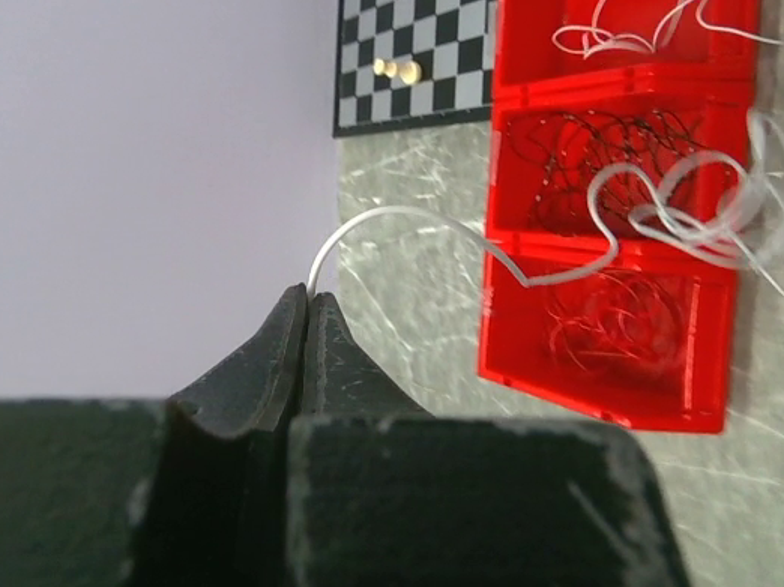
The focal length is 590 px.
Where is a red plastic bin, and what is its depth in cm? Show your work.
Pixel: (645, 362)
Endpoints: (482, 324), (730, 345)
Size in the image = sqrt((730 - 482)**2 + (345 - 324)**2) = 249 px
Real size ~ 18.1 cm
Distance = focal length * real size / size in the image = 590 * 18.1 / 249 = 42.9 cm
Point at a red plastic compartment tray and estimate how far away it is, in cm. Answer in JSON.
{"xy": [645, 119], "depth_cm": 46.2}
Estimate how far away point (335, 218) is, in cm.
83.7
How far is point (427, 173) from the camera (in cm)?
68.5
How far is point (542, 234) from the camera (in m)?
0.461
